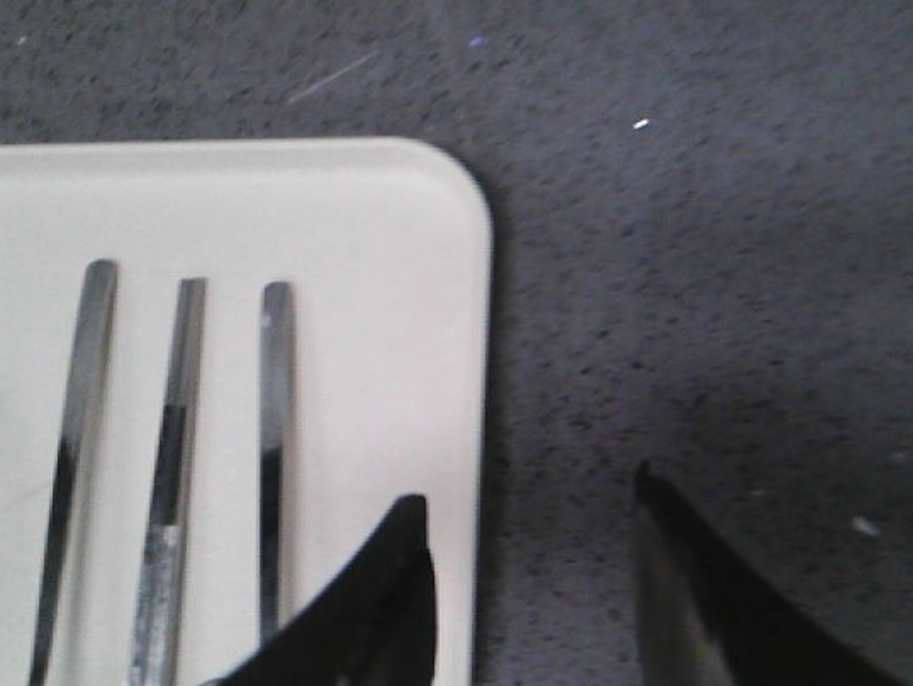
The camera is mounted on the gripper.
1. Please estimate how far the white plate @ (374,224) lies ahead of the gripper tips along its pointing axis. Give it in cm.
16.4 cm.
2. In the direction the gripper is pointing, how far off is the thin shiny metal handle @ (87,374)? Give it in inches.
5.6 in.
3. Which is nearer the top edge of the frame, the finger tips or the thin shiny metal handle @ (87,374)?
The thin shiny metal handle @ (87,374).
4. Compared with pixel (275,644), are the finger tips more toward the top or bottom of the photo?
Top.
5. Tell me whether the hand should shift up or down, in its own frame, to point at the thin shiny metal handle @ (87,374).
Down.
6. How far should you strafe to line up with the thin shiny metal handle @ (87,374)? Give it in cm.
Left: 13.8 cm.
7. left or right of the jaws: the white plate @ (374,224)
Left.
